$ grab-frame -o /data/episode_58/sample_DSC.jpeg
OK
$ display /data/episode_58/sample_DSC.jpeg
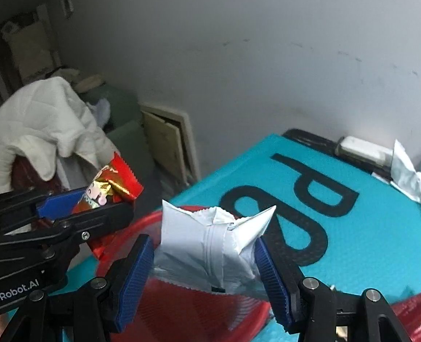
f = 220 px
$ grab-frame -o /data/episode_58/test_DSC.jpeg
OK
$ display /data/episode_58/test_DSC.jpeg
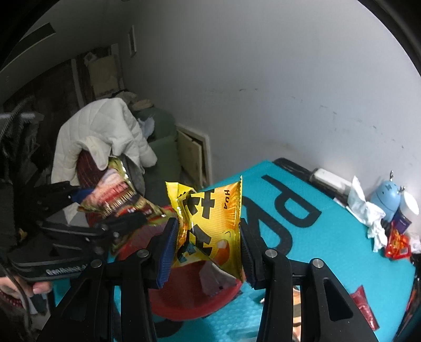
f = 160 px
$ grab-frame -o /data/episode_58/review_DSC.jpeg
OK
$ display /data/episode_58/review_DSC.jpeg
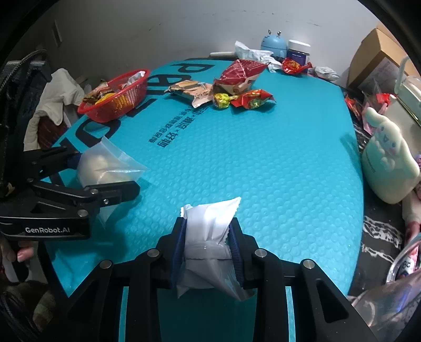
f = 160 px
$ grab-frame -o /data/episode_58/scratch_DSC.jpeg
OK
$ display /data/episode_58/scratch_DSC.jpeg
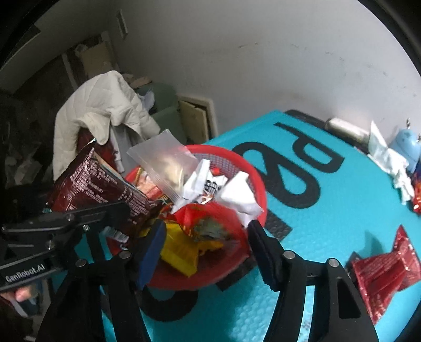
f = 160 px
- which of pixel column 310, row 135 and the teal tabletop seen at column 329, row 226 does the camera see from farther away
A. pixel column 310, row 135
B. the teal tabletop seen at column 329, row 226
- A
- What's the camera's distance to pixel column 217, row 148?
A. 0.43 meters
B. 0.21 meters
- B
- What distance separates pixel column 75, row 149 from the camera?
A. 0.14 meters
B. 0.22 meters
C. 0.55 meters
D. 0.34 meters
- C
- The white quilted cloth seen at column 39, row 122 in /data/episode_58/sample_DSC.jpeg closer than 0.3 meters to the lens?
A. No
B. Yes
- A
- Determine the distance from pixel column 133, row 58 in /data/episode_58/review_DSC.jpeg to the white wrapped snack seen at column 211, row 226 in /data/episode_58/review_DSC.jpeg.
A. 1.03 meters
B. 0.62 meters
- A
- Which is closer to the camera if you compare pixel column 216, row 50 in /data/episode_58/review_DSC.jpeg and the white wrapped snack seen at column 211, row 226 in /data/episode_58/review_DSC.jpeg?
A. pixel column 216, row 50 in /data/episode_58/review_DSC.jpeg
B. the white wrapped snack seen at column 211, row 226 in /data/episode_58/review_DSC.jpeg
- B
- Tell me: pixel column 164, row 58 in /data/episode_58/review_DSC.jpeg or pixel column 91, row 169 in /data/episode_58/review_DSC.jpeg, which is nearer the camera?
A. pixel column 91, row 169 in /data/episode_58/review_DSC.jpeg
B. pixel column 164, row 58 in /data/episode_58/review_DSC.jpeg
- A
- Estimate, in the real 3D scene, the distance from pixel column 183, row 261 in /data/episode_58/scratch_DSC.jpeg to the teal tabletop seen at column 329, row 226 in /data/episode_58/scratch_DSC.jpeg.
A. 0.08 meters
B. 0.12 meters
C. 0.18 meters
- C
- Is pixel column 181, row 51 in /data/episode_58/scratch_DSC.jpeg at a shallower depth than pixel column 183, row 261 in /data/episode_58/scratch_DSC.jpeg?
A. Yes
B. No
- B
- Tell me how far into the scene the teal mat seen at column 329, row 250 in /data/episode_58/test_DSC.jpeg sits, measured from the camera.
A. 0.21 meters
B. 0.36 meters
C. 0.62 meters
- A
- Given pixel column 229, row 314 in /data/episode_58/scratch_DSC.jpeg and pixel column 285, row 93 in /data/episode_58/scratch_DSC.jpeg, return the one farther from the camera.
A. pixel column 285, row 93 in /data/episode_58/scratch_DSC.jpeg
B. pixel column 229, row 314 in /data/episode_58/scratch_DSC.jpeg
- A
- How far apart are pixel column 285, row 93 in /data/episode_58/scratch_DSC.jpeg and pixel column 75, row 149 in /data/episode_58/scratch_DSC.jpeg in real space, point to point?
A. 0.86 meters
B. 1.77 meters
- A
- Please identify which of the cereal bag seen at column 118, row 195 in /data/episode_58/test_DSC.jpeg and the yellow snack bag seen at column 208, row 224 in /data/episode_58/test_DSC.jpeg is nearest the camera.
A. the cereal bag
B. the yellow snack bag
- B
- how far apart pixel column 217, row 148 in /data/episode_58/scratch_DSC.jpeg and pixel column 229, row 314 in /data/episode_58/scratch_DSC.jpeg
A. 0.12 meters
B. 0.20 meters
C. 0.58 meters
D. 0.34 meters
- B
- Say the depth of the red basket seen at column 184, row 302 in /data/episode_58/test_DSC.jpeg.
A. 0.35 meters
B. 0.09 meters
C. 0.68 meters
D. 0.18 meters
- D
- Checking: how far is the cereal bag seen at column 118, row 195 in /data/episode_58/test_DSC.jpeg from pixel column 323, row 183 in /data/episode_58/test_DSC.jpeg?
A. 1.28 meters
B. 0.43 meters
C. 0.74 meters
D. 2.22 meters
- B
